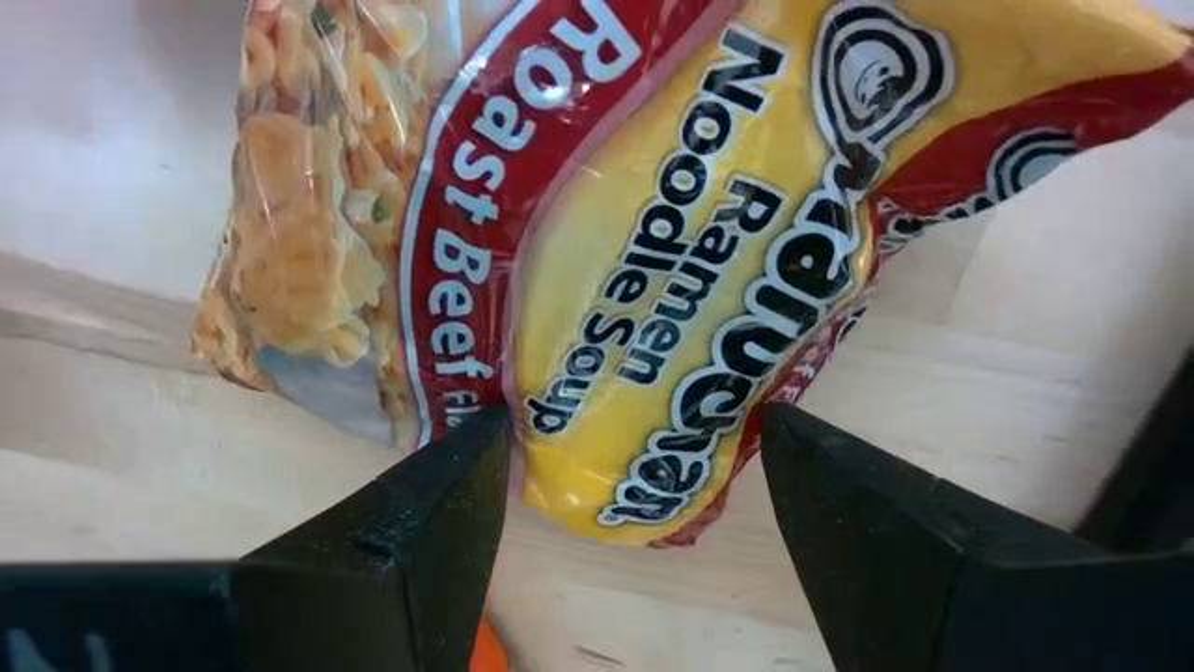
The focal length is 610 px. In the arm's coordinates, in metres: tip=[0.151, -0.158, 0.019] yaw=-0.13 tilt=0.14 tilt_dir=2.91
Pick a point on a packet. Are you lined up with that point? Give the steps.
Packet: at (583, 196)
Spot straight below the gripper: (653, 440)
Offset right in the picture ≈ -0.011 m
Offset up in the picture ≈ 0.044 m
Picture right, in the arm's axes = (cos(yaw), sin(yaw)) = (cos(-0.13), sin(-0.13)) = (0.992, -0.130)
Picture up, in the arm's axes = (-sin(yaw), cos(yaw)) = (0.130, 0.992)
Move = offset right * picture right + offset up * picture up = -0.011 * (0.992, -0.130) + 0.044 * (0.130, 0.992) = (-0.005, 0.045) m
Target = tip + move = (0.151, -0.158) + (-0.005, 0.045) = (0.146, -0.113) m
Distance to move = sqrt((-0.005)^2 + 0.045^2) = 0.045 m
Lined up (within 0.02 m)? 0.045 >= 0.02, so no
